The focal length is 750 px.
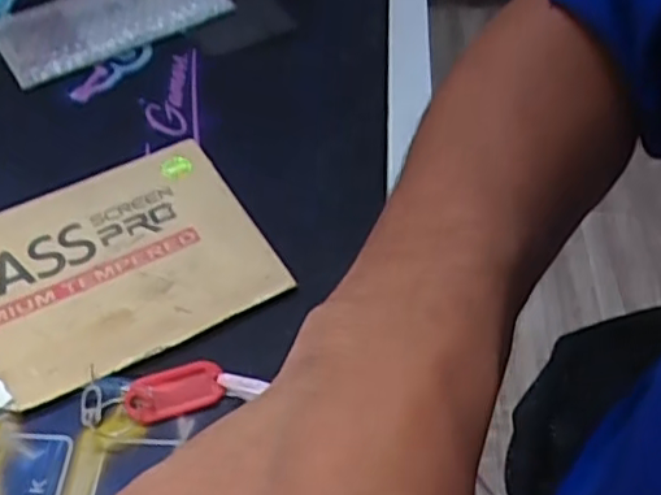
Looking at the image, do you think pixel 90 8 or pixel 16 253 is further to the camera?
pixel 90 8

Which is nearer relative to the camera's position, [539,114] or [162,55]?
[539,114]

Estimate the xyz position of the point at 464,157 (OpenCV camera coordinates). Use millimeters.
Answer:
(46, -31, 265)

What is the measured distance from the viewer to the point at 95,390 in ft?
1.140

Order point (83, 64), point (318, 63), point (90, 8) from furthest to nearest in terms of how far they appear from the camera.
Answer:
point (90, 8), point (83, 64), point (318, 63)

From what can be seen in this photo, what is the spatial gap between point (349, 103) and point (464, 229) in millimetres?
250

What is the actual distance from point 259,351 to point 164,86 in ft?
0.700

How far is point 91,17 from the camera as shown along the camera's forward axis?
541 millimetres

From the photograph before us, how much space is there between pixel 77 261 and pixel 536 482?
315 millimetres

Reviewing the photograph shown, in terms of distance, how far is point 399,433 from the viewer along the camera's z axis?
0.183m

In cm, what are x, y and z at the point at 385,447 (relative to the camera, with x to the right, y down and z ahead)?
(1.3, 4.8, 17.9)

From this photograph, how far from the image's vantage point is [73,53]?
1.708ft

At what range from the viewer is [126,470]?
329 millimetres

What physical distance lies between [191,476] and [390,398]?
0.171 feet

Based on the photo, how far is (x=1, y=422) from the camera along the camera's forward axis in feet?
1.114

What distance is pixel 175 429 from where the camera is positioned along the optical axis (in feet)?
1.117

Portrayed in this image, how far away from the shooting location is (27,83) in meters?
0.498

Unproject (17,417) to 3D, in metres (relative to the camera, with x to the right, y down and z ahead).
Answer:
(-0.145, 0.079, 0.341)

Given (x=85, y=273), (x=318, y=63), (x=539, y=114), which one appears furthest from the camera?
(x=318, y=63)

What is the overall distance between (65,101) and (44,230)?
12.3 centimetres

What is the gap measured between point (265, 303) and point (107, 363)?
83mm

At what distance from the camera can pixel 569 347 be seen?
1.634 ft

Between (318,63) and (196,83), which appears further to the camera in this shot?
(196,83)
